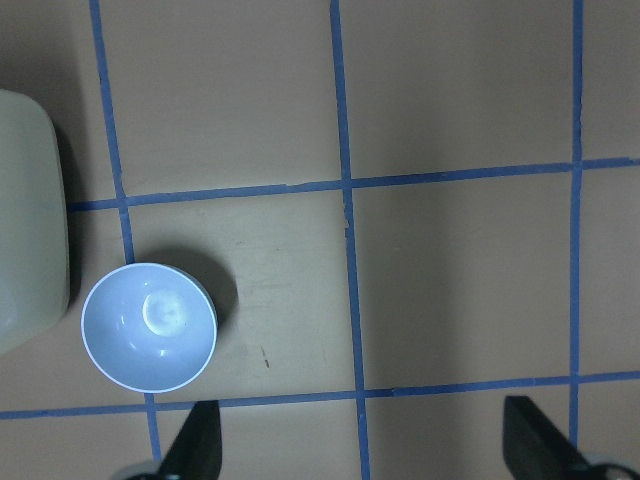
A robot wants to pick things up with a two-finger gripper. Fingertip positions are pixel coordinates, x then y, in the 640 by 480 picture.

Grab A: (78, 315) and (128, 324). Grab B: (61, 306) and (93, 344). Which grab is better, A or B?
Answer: A

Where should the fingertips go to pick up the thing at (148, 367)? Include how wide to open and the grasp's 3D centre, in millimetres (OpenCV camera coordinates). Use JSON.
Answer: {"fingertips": [[88, 270], [156, 306]], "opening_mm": 78, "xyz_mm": [-206, 48, 479]}

